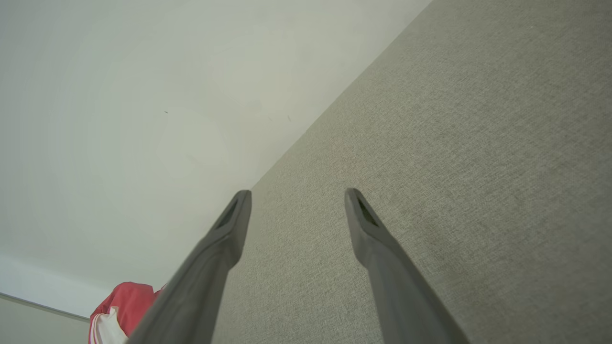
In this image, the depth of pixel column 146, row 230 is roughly 81.7 cm.
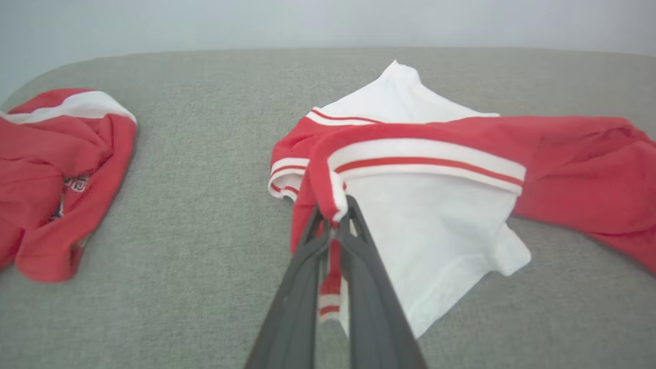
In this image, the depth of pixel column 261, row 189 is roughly 19.9 cm.
